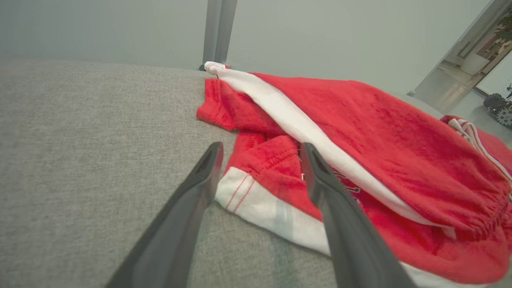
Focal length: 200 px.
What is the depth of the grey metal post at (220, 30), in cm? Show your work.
True span ≈ 6.9 cm
Opposite edges: (205, 29), (231, 32)
Apparent span = √((231 − 205)² + (32 − 29)²) = 26 px
Distance from the camera = focal length × true span ÷ apparent span = 200 × 6.9 ÷ 26 = 53.1 cm
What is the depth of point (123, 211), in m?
0.11
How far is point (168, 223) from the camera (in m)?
0.06
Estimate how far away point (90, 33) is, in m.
0.41
